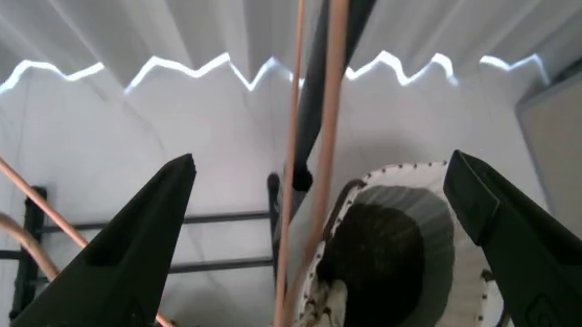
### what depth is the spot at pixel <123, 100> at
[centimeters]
113.0 centimeters.

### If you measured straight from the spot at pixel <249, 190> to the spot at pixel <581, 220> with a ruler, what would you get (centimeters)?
108.9 centimeters.

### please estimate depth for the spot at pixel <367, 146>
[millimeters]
1177 millimeters.

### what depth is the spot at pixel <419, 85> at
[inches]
49.6 inches.

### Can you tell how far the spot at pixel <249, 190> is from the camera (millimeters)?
1090 millimeters.

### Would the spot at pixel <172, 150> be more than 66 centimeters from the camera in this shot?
Yes.

